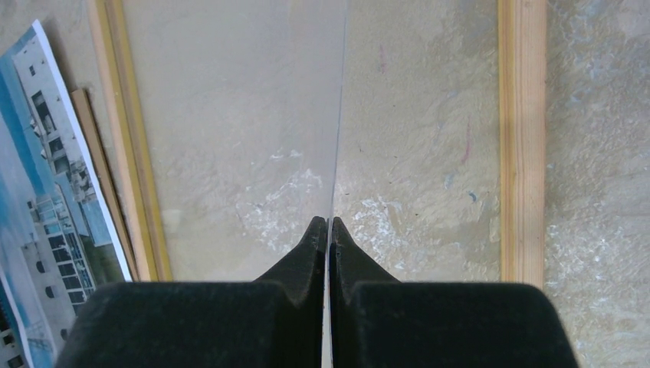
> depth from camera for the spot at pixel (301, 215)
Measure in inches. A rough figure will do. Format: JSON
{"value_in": 10}
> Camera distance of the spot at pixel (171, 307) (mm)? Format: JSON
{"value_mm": 33}
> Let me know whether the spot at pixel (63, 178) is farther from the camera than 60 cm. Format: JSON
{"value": false}
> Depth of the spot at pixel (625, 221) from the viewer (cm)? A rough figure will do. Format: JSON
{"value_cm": 18}
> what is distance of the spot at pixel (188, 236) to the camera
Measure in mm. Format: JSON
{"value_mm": 311}
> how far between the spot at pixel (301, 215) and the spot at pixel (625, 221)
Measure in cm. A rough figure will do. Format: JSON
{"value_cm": 20}
